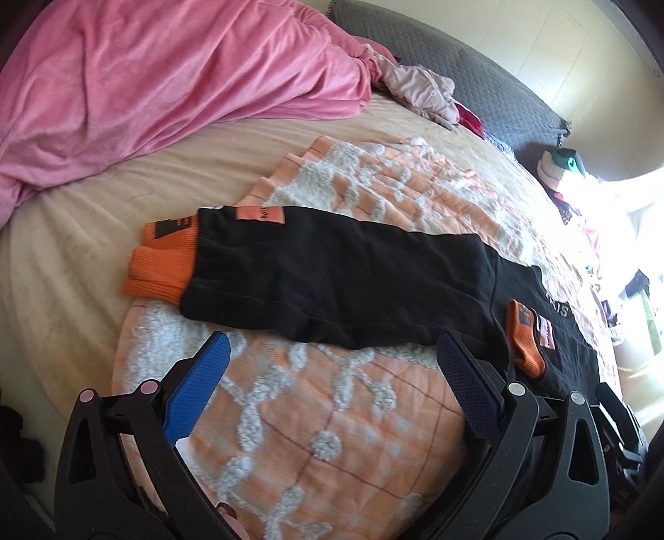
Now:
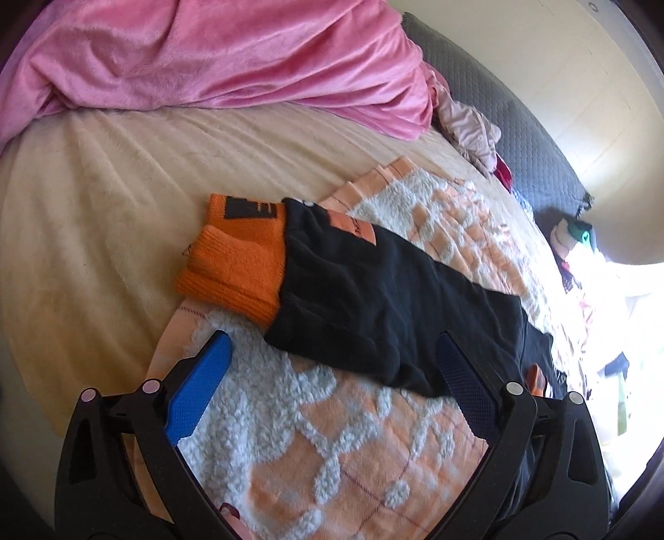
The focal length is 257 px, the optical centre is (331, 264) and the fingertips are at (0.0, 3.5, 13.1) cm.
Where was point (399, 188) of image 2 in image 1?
[312, 167]
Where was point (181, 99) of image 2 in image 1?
[120, 156]
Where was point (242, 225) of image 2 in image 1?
[166, 239]
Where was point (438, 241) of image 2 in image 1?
[366, 203]
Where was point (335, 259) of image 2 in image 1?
[237, 245]
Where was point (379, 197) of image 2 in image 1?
[297, 181]
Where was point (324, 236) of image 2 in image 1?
[230, 229]
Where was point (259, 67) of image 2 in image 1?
[171, 108]
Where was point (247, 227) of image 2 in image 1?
[169, 240]
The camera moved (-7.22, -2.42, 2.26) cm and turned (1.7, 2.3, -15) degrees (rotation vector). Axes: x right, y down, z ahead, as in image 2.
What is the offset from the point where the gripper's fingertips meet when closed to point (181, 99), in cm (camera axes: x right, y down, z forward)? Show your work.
In image 1: (120, 156)
Lens distortion: too large to triangulate
Estimated depth ≈ 17.6 cm
Right of the camera ≈ -14.3 cm
Down from the camera ≈ -15.8 cm
Offset = (right, down, depth) - fingertips = (-14.3, -15.8, 17.6) - (0.0, 3.5, 13.1) = (-14.3, -19.3, 4.5) cm
Between the fingers? no
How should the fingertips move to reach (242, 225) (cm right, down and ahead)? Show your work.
In image 1: (166, 239)
Lens distortion: too large to triangulate
Estimated depth ≈ 13.7 cm
Right of the camera ≈ -5.0 cm
Down from the camera ≈ -2.2 cm
Offset = (right, down, depth) - fingertips = (-5.0, -2.2, 13.7) - (0.0, 3.5, 13.1) = (-5.0, -5.7, 0.6) cm
Between the fingers? no
